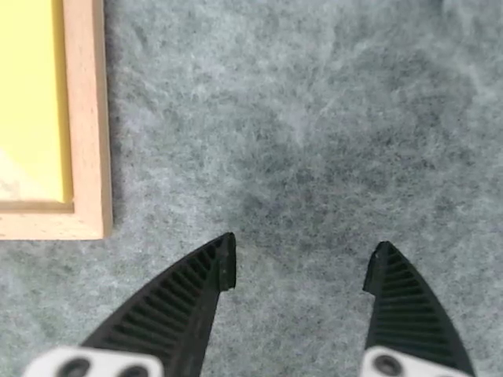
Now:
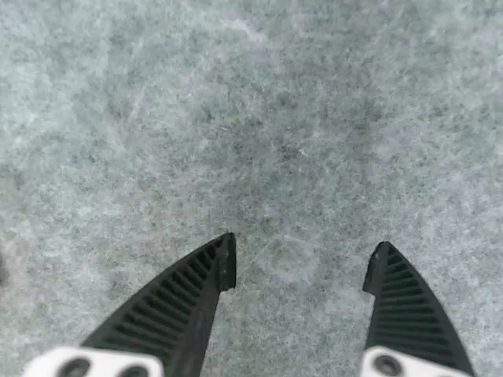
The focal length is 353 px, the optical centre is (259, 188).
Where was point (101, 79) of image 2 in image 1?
[305, 63]
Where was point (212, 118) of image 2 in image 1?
[391, 143]
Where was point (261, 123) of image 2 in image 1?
[433, 167]
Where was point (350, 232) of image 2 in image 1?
[466, 299]
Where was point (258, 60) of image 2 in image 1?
[459, 107]
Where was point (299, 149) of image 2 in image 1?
[457, 205]
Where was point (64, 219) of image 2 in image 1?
[206, 181]
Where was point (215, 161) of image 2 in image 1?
[375, 184]
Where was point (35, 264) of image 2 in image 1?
[158, 213]
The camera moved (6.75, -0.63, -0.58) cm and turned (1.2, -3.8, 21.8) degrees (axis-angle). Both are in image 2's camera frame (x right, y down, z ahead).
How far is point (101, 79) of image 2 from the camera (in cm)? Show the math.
Same point in image 1: (305, 63)
Lens distortion: small
Corrected for the turn = (305, 63) rotated by (-1.2, 3.8, -21.8) degrees = (280, 58)
Parallax in x = 280 − 101 = 179 px
Pixels from centre = 280 − 259 = 21 px
Depth = (focal length × move right − pixels from centre × move ahead) ÷ parallax = (353 × 6.75 − 21 × (-0.58)) ÷ 179 = (2382.75 − (-12.18)) ÷ 179 = 2394.93 ÷ 179 = 13.4 cm
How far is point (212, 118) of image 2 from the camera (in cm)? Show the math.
Same point in image 1: (391, 143)
Lens distortion: small
Corrected for the turn = (391, 143) rotated by (-1.2, 3.8, -21.8) degrees = (392, 98)
Parallax in x = 392 − 212 = 180 px
Pixels from centre = 392 − 259 = 133 px
Depth = (focal length × move right − pixels from centre × move ahead) ÷ parallax = (353 × 6.75 − 133 × (-0.58)) ÷ 180 = (2382.75 − (-77.14)) ÷ 180 = 2459.89 ÷ 180 = 13.7 cm
